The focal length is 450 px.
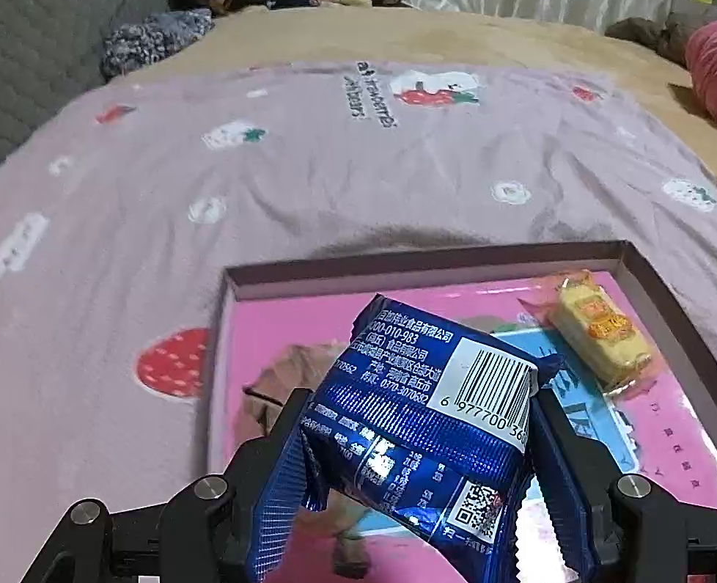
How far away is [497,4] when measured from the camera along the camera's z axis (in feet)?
6.673

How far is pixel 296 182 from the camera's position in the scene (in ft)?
1.332

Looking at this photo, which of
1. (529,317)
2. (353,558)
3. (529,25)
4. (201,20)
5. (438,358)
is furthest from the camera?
(529,25)

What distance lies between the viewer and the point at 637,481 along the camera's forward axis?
6.9 centimetres

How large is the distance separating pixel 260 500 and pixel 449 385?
52 mm

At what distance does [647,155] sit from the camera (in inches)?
18.44

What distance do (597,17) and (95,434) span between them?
302.1 centimetres

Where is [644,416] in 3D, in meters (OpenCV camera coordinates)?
(0.175, 0.080, 0.233)

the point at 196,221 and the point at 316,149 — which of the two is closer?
the point at 196,221

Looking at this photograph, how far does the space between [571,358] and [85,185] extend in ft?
1.605

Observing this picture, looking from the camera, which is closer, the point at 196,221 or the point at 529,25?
the point at 196,221

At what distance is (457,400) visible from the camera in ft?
0.337

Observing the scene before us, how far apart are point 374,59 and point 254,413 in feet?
2.406

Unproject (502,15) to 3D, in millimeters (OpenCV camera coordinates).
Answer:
(749, -1539, 2087)

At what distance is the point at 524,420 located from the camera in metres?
0.100

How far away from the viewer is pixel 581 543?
0.063 m

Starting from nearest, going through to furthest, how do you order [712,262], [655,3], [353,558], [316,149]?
[353,558]
[712,262]
[316,149]
[655,3]

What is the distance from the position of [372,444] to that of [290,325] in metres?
0.203

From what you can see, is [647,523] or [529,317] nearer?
[647,523]

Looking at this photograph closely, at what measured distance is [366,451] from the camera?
0.323 feet

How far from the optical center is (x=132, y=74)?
2.666 ft

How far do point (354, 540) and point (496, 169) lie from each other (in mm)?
359

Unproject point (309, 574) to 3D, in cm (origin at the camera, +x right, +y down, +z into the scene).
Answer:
(-2.8, 13.3, 18.4)
